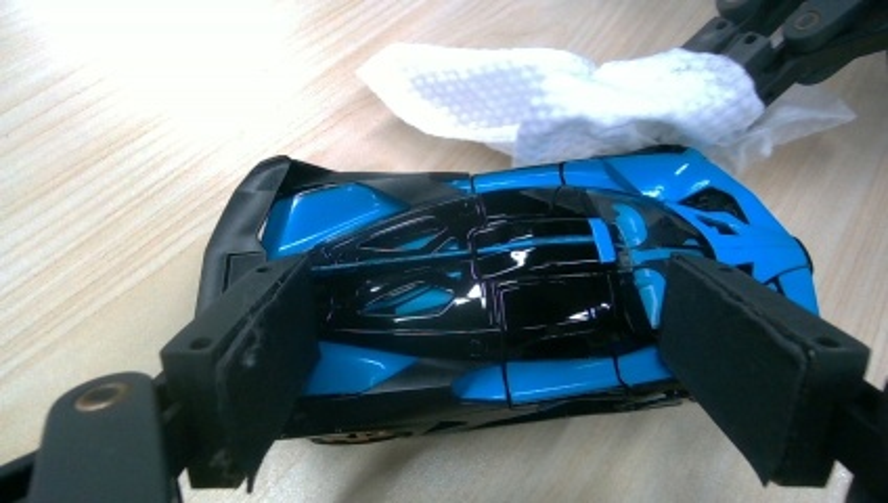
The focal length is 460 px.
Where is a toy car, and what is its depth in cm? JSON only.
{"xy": [489, 275], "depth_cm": 10.0}
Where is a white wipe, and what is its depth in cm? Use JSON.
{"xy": [553, 110], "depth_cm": 13.2}
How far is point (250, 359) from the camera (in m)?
0.063
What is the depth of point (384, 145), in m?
0.164
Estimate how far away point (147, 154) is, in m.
0.163
